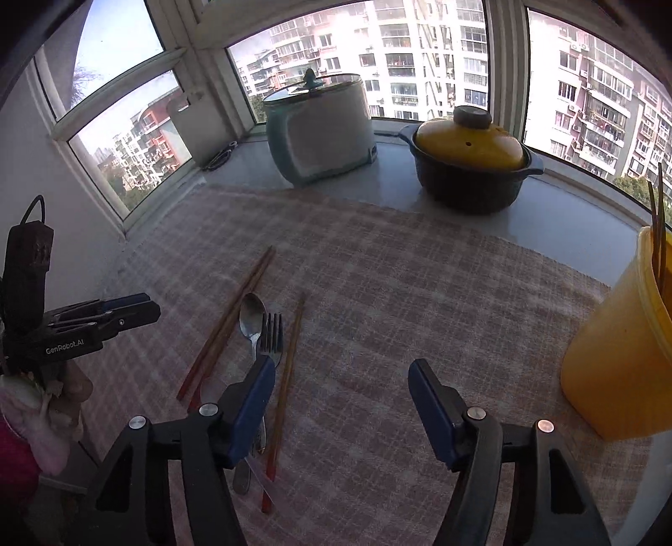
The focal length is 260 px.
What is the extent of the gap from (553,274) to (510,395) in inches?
5.91

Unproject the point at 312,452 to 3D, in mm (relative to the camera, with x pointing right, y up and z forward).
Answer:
(-21, -131, 181)

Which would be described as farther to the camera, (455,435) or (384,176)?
(384,176)

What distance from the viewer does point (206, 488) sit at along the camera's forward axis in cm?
4.2

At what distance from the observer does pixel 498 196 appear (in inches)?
9.72

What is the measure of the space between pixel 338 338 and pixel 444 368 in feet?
0.324

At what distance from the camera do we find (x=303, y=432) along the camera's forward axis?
0.630ft

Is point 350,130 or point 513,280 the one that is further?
point 350,130

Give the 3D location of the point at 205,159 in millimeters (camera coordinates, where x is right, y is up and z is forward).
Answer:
(-375, 374, 586)

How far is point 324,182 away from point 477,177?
9.50 inches

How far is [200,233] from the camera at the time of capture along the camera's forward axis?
15.32 inches

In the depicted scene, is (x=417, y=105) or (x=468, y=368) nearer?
(x=468, y=368)

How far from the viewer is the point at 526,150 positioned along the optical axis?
0.772 ft

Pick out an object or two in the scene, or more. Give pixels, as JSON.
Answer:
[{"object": "yellow holder", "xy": [622, 357]}]

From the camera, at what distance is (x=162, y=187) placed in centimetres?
54.7

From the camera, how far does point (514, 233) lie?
25.9 cm

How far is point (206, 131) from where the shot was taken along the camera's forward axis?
1.784 feet

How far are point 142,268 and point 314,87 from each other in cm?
43.8
